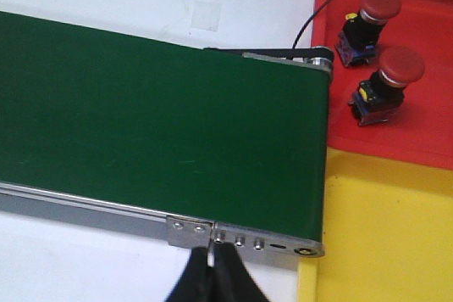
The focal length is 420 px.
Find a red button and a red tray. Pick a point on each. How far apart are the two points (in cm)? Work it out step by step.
Red button: pixel (380, 3), depth ~ 38.6 cm
Red tray: pixel (435, 131), depth ~ 42.0 cm
Difference in the image plane ~ 13.3 cm
Depth difference = 42.0 - 38.6 = 3.4 cm
Distance = sqrt(difference in the image plane**2 + depth difference**2) = sqrt(13.3**2 + 3.4**2) = 13.7 cm
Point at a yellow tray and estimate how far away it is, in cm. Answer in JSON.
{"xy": [392, 299], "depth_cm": 34.5}
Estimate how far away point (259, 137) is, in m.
0.325
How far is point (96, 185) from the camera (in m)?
0.298
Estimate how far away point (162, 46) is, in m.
0.353
